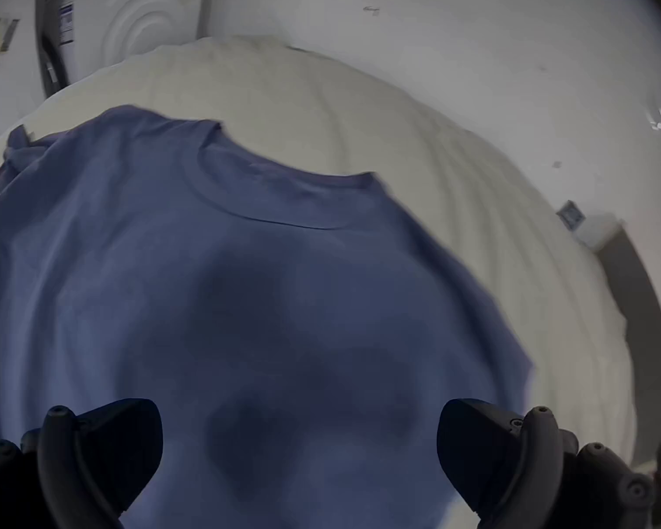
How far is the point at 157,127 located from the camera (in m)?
0.17

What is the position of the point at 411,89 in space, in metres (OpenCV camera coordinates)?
(0.330, -0.666, 0.780)

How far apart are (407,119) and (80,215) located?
51.0cm

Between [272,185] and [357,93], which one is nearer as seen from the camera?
[272,185]

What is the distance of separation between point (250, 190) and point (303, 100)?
207mm

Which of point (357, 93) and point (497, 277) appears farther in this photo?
point (357, 93)

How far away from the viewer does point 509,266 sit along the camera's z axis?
262 millimetres

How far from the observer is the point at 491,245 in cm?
26.7

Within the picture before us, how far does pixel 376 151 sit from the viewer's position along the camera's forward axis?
0.27 meters

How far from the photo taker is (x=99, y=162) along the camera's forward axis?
127 millimetres

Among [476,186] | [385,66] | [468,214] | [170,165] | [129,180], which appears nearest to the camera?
[129,180]

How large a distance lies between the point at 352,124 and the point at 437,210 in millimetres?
156

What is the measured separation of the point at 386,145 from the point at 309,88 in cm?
16.3

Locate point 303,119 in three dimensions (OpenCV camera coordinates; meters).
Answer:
(-0.026, -0.166, 0.255)

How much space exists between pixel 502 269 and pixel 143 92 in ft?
1.55

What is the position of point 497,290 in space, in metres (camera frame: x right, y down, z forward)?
(0.173, 0.024, 0.223)

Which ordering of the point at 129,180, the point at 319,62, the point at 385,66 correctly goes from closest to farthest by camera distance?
the point at 129,180 < the point at 319,62 < the point at 385,66

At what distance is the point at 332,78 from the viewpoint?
1.358ft

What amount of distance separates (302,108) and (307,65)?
277mm

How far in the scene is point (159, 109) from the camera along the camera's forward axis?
0.19 m

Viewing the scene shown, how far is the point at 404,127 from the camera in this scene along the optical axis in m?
0.38

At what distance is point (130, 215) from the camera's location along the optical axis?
0.12 metres

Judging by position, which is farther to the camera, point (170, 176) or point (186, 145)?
point (186, 145)
